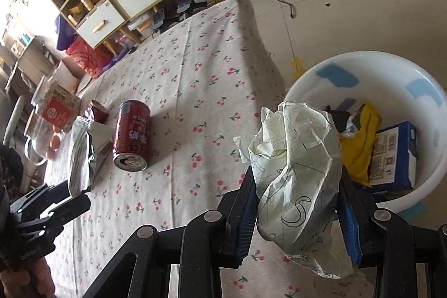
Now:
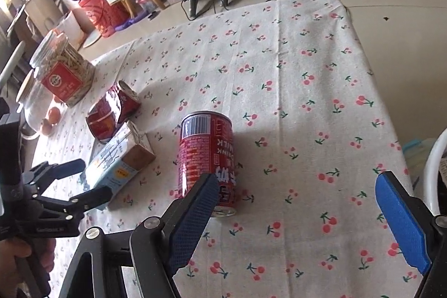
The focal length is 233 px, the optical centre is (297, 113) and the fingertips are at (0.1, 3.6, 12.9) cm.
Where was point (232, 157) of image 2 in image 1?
[143, 125]
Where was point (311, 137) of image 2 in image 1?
[193, 105]
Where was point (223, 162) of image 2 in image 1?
[135, 128]
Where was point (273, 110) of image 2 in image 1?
[174, 93]
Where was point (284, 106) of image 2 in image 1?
[181, 89]
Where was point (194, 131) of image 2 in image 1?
[121, 113]
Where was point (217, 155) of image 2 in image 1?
[132, 124]
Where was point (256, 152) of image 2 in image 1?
[163, 123]
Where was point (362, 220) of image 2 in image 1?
[220, 157]
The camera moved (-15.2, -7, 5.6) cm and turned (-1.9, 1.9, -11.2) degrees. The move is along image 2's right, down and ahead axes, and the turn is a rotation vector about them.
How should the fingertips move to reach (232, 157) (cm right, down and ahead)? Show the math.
In image 1: (143, 125)
Lens distortion: too large to triangulate
Depth by eye ≈ 19.5 cm
Right of the camera ≈ -5.7 cm
Down from the camera ≈ 3.8 cm
From the fingertips = (right, down, depth) - fingertips = (-5.7, 3.8, 19.5) - (0.1, 3.6, 12.9) = (-5.8, 0.2, 6.6) cm
Would the fingertips close on that exact spot? no
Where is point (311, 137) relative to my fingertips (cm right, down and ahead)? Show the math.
In image 1: (193, 105)
Lens distortion: too large to triangulate
Depth by eye ≈ 21.9 cm
Right of the camera = (x - centre x) * depth / focal length = (311 - 297) * 21.9 / 233 = 1.3 cm
Down from the camera = (y - centre y) * depth / focal length = (137 - 113) * 21.9 / 233 = 2.3 cm
From the fingertips = (right, down, depth) - fingertips = (1.3, 2.3, 21.9) - (0.1, 3.6, 12.9) = (1.2, -1.3, 9.0) cm
Would the fingertips close on that exact spot? no
